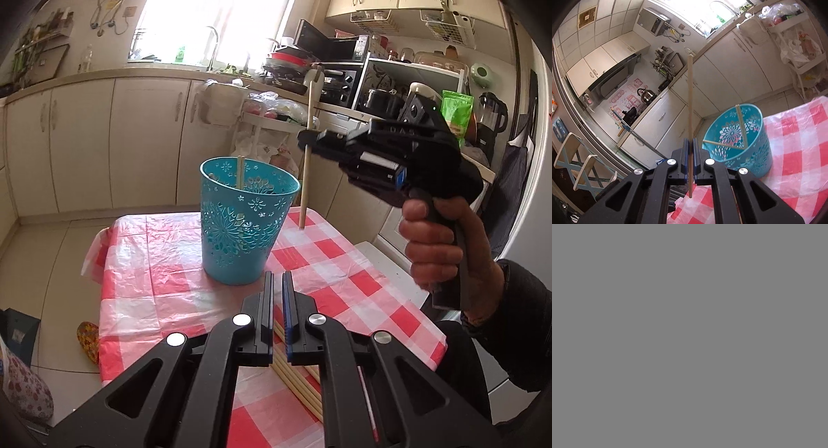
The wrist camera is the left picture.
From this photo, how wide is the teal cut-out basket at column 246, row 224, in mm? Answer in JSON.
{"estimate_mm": 107}

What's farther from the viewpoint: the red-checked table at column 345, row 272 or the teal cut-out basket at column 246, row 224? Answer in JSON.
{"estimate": "red-checked table"}

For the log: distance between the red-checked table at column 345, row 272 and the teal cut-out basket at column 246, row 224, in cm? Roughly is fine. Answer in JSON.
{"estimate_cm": 25}

